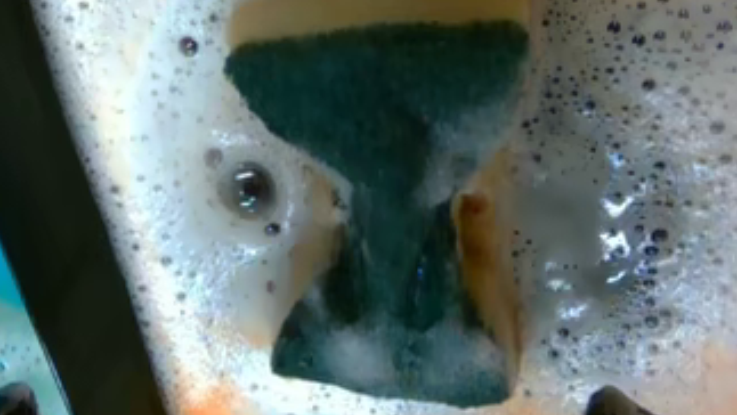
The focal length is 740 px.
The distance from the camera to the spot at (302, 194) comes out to 16.1 cm.
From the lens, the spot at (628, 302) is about 16.6 cm away.
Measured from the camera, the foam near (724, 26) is 13.6 cm away.
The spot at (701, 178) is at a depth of 15.0 cm.
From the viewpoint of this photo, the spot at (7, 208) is 13.9 cm away.
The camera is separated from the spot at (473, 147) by 13.0 cm.
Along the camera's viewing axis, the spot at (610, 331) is 17.1 cm out.
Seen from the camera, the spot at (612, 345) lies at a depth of 17.2 cm.
